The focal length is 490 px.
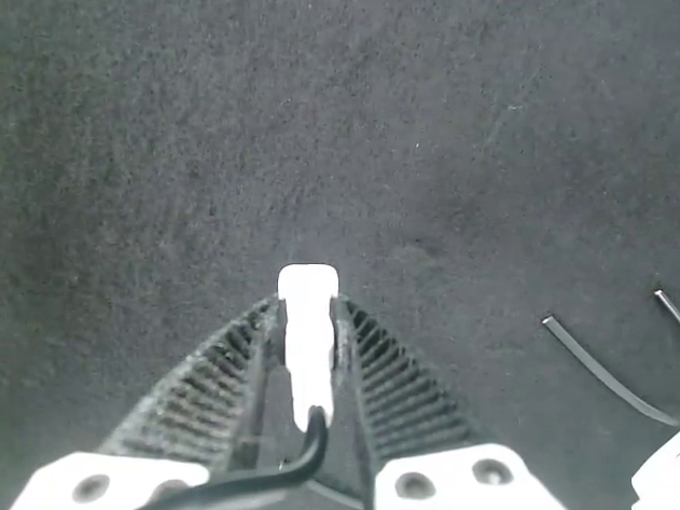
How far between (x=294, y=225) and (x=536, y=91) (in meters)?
0.103

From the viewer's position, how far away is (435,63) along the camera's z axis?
0.177 m

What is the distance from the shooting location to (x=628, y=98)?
0.182 metres

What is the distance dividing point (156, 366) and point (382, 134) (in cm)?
13.5

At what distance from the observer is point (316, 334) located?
0.403ft

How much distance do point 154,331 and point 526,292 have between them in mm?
155

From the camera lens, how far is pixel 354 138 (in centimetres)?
18.4

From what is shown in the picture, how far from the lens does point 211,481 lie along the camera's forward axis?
0.245 feet

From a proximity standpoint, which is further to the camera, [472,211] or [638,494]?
[638,494]

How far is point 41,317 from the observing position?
0.669ft

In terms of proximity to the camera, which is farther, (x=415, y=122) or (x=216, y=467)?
(x=415, y=122)

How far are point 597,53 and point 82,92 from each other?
0.617 ft

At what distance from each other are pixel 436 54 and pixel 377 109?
0.092 feet

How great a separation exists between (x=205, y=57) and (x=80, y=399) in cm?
15.5

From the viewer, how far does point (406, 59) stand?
177mm

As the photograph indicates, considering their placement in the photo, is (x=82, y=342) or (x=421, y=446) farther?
(x=82, y=342)

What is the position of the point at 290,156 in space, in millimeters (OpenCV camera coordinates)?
(-19, -37, 186)

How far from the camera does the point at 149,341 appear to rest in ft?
0.679

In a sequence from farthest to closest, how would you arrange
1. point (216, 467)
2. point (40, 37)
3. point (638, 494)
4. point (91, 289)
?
point (638, 494)
point (91, 289)
point (40, 37)
point (216, 467)

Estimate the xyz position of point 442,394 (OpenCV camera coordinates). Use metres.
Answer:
(0.019, 0.026, 0.094)

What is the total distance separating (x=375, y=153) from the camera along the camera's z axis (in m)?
0.186

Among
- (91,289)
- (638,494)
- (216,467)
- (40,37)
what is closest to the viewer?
(216,467)

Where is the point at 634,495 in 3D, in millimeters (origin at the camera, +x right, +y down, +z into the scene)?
(137, 112, 231)
